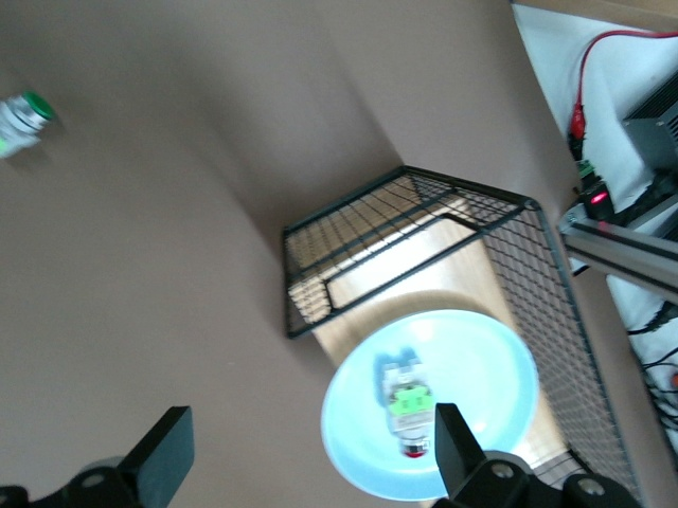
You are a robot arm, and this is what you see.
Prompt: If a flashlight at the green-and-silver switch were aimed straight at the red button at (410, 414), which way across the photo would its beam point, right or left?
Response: right

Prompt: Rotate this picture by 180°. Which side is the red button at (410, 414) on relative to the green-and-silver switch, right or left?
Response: left

